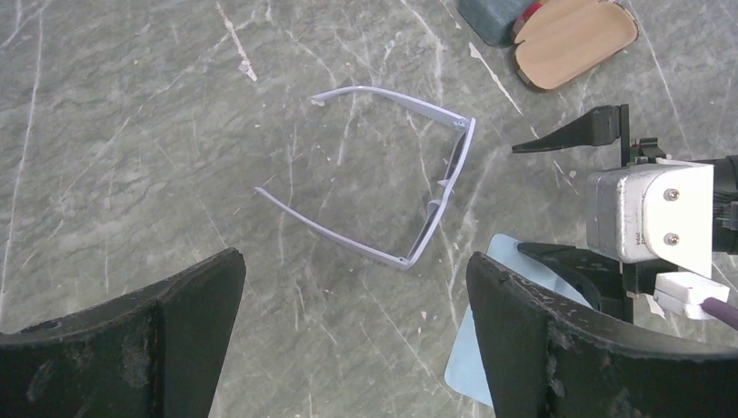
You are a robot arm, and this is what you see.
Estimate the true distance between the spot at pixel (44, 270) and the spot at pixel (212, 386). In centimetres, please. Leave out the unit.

28.7

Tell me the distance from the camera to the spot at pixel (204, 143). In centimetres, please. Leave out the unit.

35.9

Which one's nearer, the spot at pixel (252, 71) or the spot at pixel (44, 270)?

spot at pixel (44, 270)

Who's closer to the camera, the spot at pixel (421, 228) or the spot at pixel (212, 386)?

spot at pixel (212, 386)

